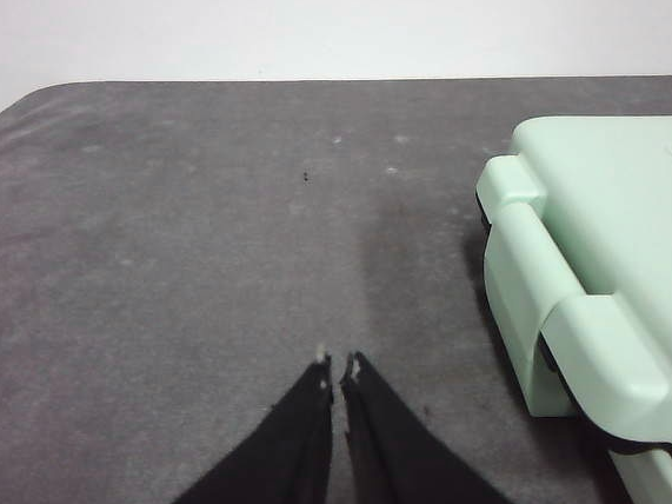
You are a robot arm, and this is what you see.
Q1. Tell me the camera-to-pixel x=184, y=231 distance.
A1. 15.2 inches.

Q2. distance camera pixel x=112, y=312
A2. 12.4 inches.

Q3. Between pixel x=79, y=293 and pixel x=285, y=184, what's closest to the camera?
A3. Pixel x=79, y=293.

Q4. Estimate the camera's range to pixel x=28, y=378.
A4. 10.8 inches.

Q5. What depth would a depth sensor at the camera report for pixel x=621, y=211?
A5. 9.2 inches.

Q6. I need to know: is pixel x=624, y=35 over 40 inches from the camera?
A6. No.

